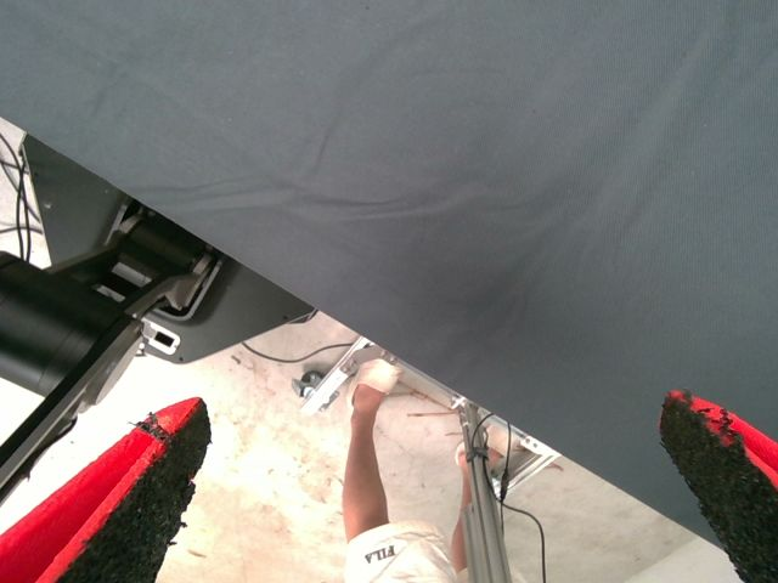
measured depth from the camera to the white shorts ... 37 inches.
